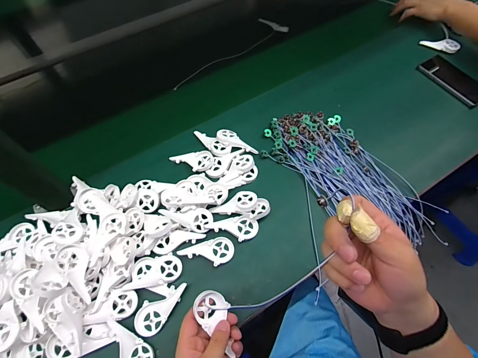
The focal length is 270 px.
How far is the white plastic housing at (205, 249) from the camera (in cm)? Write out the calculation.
Opposite edges: (178, 255), (228, 239)
Real size ≈ 9.1 cm
Size in the image = √((228 − 178)² + (255 − 239)²) = 52 px
Depth = focal length × real size ÷ size in the image = 270 × 9.1 ÷ 52 = 47.2 cm
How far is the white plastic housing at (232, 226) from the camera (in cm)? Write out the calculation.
Opposite edges: (206, 225), (258, 230)
Real size ≈ 9.5 cm
Size in the image = √((258 − 206)² + (230 − 225)²) = 52 px
Depth = focal length × real size ÷ size in the image = 270 × 9.5 ÷ 52 = 49.3 cm
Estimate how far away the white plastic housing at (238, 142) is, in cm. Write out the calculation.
Opposite edges: (216, 135), (258, 151)
Real size ≈ 9.6 cm
Size in the image = √((258 − 216)² + (151 − 135)²) = 45 px
Depth = focal length × real size ÷ size in the image = 270 × 9.6 ÷ 45 = 57.6 cm
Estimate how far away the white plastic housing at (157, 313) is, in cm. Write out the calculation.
Opposite edges: (183, 283), (145, 337)
Real size ≈ 10.5 cm
Size in the image = √((183 − 145)² + (337 − 283)²) = 66 px
Depth = focal length × real size ÷ size in the image = 270 × 10.5 ÷ 66 = 43.0 cm
